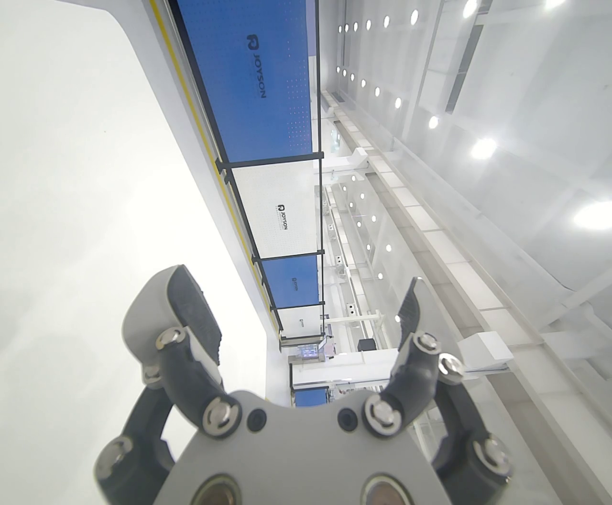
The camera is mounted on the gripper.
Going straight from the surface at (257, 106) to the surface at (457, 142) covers 2.96 metres.
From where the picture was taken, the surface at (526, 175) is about 2.33 metres away.
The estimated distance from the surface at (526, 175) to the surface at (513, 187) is 0.19 metres.
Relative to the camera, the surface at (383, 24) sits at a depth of 4.03 metres.
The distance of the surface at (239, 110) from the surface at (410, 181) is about 3.74 metres.
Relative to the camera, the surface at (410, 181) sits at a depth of 4.43 metres.
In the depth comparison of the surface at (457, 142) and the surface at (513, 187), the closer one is the surface at (513, 187).
